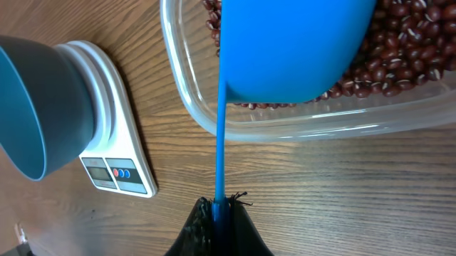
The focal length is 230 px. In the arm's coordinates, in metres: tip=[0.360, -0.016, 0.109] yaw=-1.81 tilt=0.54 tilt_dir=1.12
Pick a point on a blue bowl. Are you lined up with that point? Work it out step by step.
Blue bowl: at (46, 111)
Spot straight below the gripper: (299, 131)
Error right in the picture ≈ -0.212 m
Error up in the picture ≈ 0.008 m
Picture right, in the arm's axes = (cos(yaw), sin(yaw)) = (cos(-1.81), sin(-1.81)) = (-0.237, -0.972)
Picture up, in the arm's axes = (-sin(yaw), cos(yaw)) = (0.972, -0.237)
Move = error right × picture right + error up × picture up = -0.212 × (-0.237, -0.972) + 0.008 × (0.972, -0.237) = (0.058, 0.204) m
Goal = tip + move = (0.360, -0.016) + (0.058, 0.204) = (0.418, 0.188) m
Length of the move = √(0.058² + 0.204²) = 0.212 m
Lined up (within 0.02 m)? 0.212 ≥ 0.02, so no
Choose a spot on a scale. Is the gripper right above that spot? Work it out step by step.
Scale: at (112, 157)
Spot straight below the gripper: (299, 131)
Error right in the picture ≈ -0.241 m
Error up in the picture ≈ -0.078 m
Picture right, in the arm's axes = (cos(yaw), sin(yaw)) = (cos(-1.81), sin(-1.81)) = (-0.237, -0.972)
Picture up, in the arm's axes = (-sin(yaw), cos(yaw)) = (0.972, -0.237)
Move = error right × picture right + error up × picture up = -0.241 × (-0.237, -0.972) + (-0.078) × (0.972, -0.237) = (-0.019, 0.253) m
Goal = tip + move = (0.360, -0.016) + (-0.019, 0.253) = (0.341, 0.237) m
Length of the move = √((-0.019)² + 0.253²) = 0.254 m
Lined up (within 0.02 m)? 0.254 ≥ 0.02, so no
